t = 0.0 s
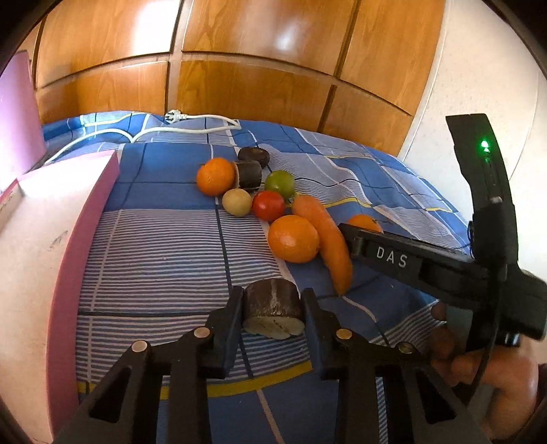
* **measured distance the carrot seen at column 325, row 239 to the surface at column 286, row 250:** 3.4 cm
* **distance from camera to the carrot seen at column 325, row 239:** 15.8 cm
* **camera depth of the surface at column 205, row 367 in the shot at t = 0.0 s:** 6.1 cm
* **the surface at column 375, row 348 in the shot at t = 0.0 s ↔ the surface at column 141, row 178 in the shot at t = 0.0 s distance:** 24.9 cm
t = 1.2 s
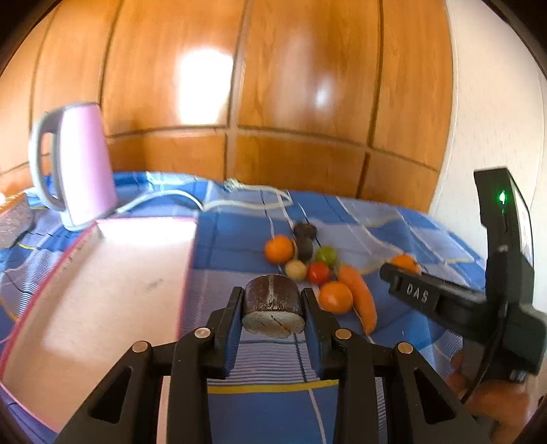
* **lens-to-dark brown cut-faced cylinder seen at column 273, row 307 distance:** 9.5 cm
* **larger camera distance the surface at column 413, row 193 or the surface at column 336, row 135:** the surface at column 413, row 193
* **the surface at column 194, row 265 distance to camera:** 25.3 cm
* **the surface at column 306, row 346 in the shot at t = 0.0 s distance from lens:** 10.9 cm
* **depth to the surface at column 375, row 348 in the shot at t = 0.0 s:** 6.6 cm
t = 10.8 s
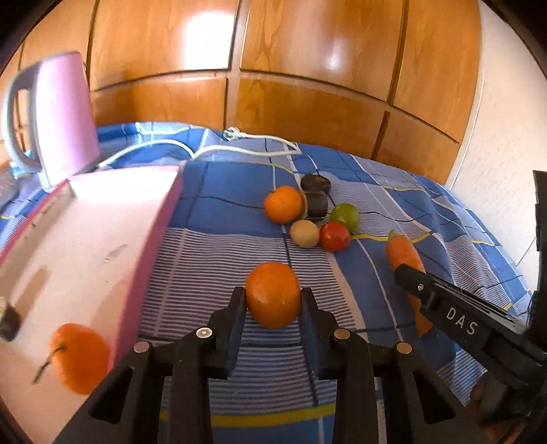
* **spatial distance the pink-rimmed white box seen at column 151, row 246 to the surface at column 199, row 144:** 29.4 cm
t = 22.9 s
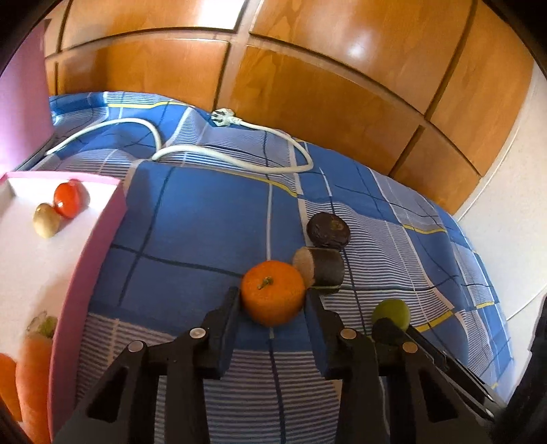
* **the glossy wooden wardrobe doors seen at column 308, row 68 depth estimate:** 24.6 cm
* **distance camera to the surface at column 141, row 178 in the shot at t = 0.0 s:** 19.4 cm
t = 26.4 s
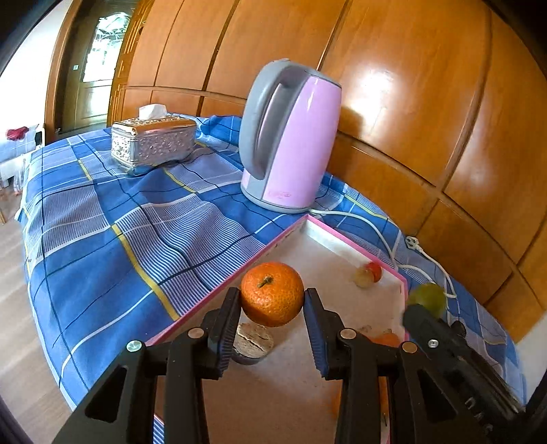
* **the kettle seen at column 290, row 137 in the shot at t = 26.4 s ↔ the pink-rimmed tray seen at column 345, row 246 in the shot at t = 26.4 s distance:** 17.7 cm
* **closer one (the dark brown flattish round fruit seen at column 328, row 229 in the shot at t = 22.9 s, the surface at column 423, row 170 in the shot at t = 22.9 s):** the dark brown flattish round fruit seen at column 328, row 229 in the shot at t = 22.9 s
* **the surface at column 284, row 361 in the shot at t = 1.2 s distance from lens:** 15.6 cm
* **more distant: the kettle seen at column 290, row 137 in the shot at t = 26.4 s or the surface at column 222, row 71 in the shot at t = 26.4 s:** the surface at column 222, row 71 in the shot at t = 26.4 s
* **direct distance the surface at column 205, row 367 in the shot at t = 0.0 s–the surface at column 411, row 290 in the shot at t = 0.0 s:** 18.1 cm
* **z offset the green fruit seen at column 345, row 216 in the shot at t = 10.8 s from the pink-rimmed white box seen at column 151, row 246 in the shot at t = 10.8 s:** 6.9 cm
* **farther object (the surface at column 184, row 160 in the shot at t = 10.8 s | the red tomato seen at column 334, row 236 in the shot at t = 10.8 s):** the surface at column 184, row 160 in the shot at t = 10.8 s
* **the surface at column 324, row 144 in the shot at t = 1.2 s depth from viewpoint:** 50.1 cm
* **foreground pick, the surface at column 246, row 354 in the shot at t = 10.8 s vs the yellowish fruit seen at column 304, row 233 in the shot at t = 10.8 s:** the surface at column 246, row 354 in the shot at t = 10.8 s
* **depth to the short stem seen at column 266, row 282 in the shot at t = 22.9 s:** 10.9 cm
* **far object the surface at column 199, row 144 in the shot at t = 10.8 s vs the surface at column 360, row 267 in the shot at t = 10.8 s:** the surface at column 199, row 144 in the shot at t = 10.8 s
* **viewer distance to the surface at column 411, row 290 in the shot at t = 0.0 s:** 15.7 cm
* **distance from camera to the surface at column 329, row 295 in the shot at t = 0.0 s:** 14.1 cm
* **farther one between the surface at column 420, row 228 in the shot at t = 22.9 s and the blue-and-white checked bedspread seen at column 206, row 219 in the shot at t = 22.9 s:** the surface at column 420, row 228 in the shot at t = 22.9 s
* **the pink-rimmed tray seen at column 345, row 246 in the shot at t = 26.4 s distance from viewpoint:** 29.1 cm
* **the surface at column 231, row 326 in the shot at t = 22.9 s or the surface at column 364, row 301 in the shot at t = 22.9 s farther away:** the surface at column 364, row 301 in the shot at t = 22.9 s
